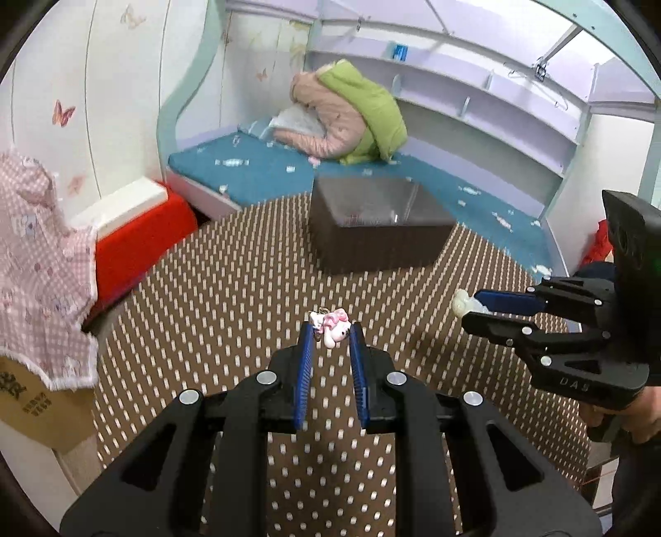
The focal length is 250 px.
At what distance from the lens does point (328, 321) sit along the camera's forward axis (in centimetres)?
12.6

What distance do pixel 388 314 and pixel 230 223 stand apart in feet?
0.707

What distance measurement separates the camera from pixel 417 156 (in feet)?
4.978

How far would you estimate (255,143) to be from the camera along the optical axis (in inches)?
50.65

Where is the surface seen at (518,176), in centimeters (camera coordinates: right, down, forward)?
(116.6, -55.8, 118.4)

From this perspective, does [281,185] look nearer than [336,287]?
No

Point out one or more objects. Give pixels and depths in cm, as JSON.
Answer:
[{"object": "pink-and-white charm", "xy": [333, 327], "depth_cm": 12.4}]

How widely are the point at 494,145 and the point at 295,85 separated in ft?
4.017

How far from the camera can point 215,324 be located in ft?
0.648

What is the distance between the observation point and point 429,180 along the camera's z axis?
127.1cm

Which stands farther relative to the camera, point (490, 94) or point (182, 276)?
point (490, 94)

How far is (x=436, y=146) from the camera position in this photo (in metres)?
1.404

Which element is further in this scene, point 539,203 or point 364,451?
point 539,203

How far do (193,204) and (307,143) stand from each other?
65.1 cm

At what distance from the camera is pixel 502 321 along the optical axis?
0.432 feet

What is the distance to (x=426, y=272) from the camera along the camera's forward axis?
0.288 metres

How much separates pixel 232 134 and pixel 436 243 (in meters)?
1.537

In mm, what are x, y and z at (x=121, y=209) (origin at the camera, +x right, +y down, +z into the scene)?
(-873, -236, 770)
